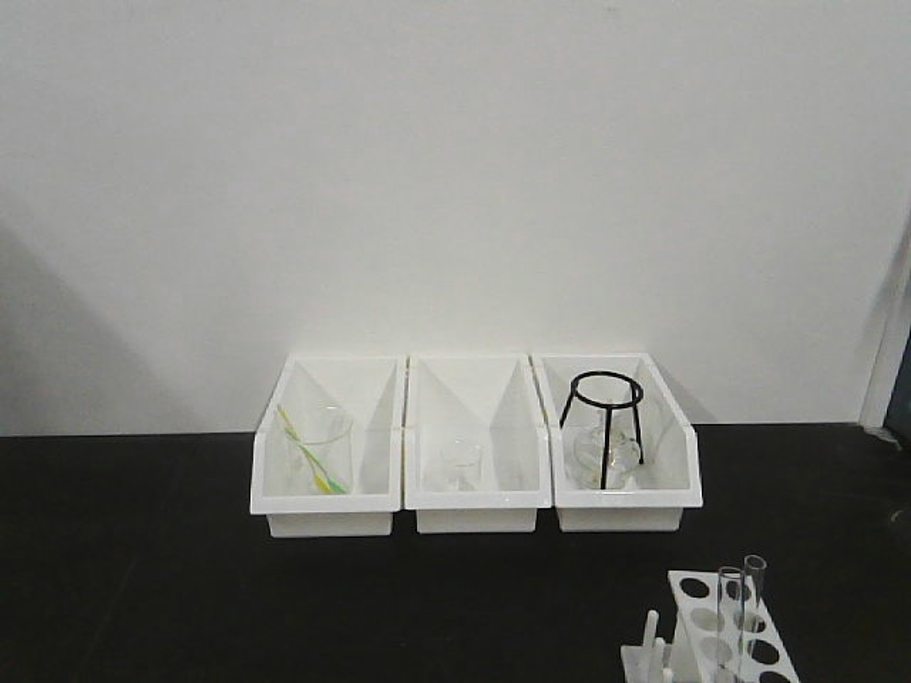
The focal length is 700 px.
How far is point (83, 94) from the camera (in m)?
0.77
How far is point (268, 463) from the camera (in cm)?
74.0
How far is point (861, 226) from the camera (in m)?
0.86
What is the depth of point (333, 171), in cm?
81.2
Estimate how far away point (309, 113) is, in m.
0.79
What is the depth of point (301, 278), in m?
0.86
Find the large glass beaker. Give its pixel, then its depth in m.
(312, 440), 0.919 m
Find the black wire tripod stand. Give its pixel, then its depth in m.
(629, 404), 0.925 m
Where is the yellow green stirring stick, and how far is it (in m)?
(319, 475), 0.840 m
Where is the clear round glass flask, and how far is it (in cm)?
(585, 471), 83.9 cm
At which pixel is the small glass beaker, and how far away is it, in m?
(463, 456), 0.880 m
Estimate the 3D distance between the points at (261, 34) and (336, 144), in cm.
13.7
